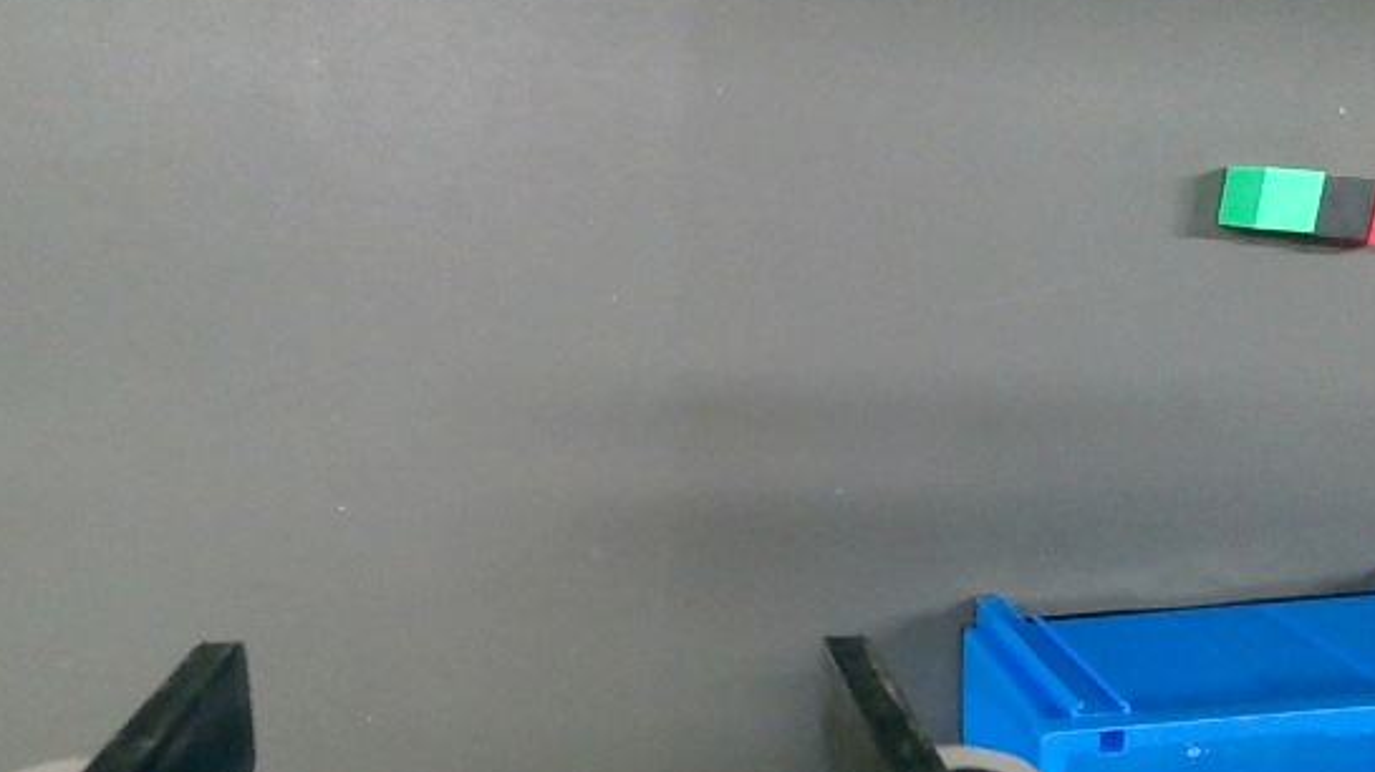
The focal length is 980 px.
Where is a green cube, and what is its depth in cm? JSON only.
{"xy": [1262, 198], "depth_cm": 55.6}
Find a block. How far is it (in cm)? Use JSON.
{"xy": [1345, 210], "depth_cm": 56.1}
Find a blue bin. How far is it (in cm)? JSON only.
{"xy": [1257, 710], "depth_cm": 49.1}
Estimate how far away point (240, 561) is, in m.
0.605
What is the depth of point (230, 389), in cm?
58.7
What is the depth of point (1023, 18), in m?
0.563
